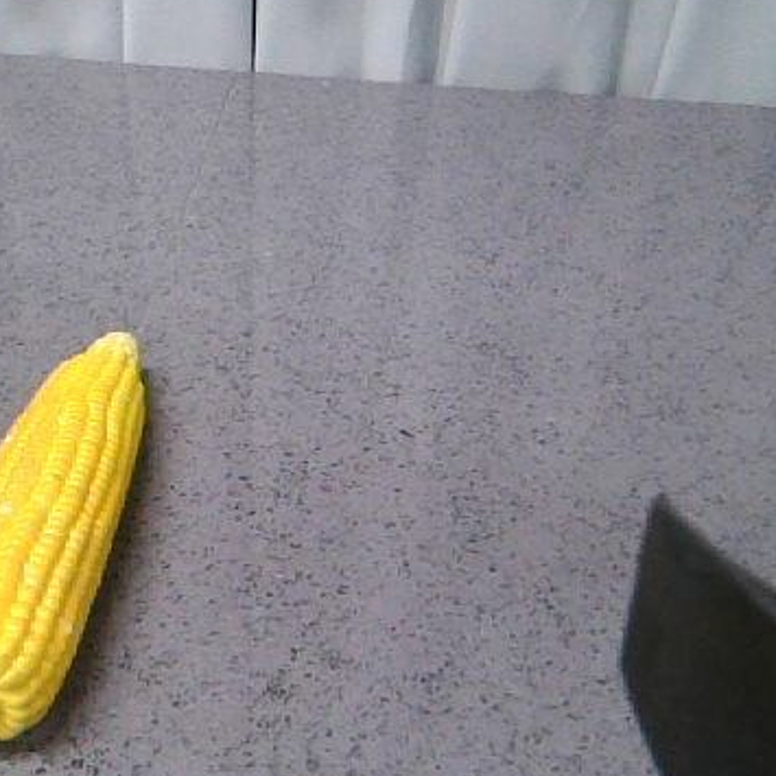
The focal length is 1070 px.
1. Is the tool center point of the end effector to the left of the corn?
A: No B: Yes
A
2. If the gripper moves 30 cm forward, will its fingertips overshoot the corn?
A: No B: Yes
B
